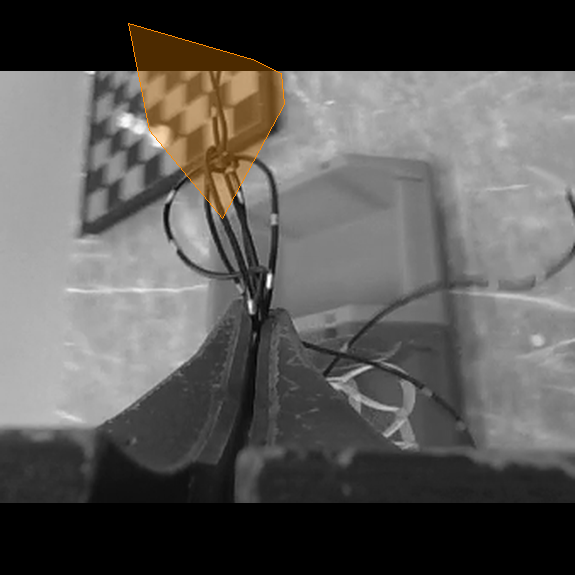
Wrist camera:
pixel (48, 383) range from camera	31 inches
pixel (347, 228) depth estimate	21 inches
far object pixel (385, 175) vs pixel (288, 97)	pixel (288, 97)
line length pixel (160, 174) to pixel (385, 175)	13 inches
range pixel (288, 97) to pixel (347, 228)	7 inches
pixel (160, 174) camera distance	28 inches
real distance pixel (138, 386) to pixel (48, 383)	6 inches
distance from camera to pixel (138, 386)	27 inches
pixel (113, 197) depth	30 inches
